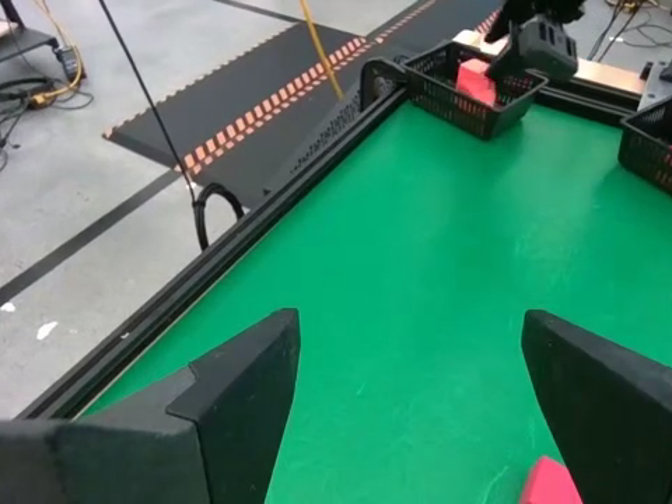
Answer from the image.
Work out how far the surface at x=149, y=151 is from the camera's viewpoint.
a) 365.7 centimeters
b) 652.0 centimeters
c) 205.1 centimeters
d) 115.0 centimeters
c
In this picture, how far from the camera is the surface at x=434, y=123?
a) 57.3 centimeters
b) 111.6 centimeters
a
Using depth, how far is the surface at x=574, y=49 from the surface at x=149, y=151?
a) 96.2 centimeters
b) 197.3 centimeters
b
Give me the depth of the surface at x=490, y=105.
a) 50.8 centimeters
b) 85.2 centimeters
a
